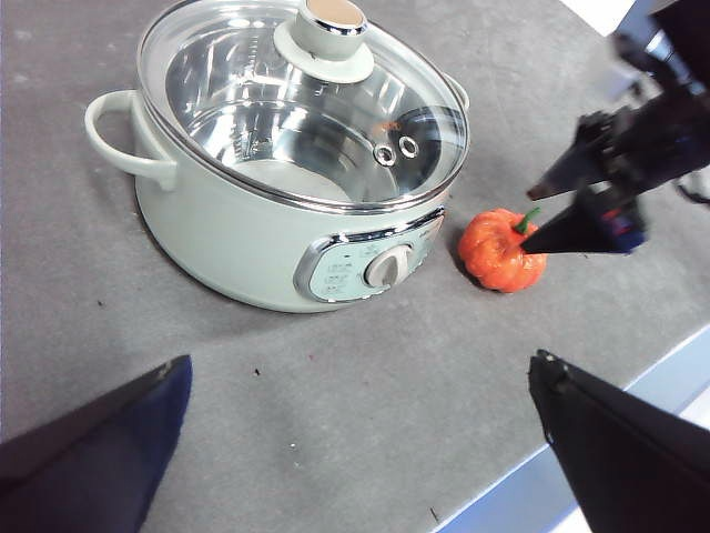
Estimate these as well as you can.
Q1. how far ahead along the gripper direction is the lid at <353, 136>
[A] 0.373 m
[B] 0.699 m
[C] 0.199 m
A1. A

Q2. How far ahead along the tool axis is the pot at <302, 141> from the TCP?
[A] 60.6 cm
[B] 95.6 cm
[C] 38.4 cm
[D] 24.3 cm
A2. C

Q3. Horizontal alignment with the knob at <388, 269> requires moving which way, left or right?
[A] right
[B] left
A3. A

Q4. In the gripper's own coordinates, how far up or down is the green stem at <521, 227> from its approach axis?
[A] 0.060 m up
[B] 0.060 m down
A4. B

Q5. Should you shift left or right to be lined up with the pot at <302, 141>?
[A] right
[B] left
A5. B

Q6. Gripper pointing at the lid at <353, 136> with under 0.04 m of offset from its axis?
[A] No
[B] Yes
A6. B

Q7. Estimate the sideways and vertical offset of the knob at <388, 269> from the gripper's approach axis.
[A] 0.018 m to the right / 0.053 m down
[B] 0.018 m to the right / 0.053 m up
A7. A

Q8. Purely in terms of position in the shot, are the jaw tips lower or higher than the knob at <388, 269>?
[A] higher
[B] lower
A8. B

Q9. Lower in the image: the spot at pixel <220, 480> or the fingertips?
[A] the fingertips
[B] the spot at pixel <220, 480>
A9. B

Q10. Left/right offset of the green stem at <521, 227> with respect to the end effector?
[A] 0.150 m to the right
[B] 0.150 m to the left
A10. A

